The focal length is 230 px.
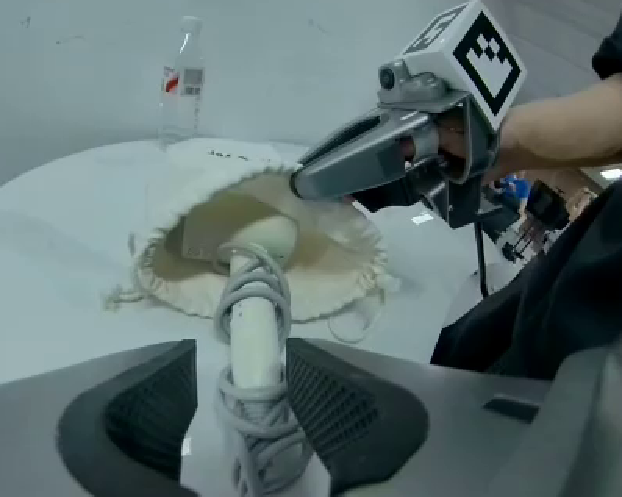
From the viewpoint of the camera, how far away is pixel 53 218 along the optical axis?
0.154 metres

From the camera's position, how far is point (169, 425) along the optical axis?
0.076 meters

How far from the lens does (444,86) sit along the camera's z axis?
150 millimetres

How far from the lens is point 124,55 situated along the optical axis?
0.237 meters

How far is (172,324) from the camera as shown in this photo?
158 mm

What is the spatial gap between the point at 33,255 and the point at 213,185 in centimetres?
19.3

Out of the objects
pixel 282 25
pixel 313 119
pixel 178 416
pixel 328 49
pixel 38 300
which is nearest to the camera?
pixel 178 416

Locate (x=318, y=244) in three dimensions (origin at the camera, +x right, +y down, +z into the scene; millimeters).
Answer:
(7, -4, 225)

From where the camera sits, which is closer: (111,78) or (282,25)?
(111,78)

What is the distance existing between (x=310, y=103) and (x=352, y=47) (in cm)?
21.3

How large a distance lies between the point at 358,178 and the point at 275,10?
498 mm

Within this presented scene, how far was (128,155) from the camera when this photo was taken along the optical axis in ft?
0.945

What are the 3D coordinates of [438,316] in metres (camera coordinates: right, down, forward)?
(0.173, 0.091, 0.313)

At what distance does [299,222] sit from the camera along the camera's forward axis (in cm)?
20.3

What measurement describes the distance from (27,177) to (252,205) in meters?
0.332

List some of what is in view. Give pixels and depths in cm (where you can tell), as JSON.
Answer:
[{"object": "counter", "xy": [10, 283]}, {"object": "hair dryer", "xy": [257, 299], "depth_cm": 14.7}, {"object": "bag", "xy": [328, 258], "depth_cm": 23.1}]

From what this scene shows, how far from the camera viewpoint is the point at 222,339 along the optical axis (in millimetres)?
169

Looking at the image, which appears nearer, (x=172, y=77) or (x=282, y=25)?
(x=172, y=77)
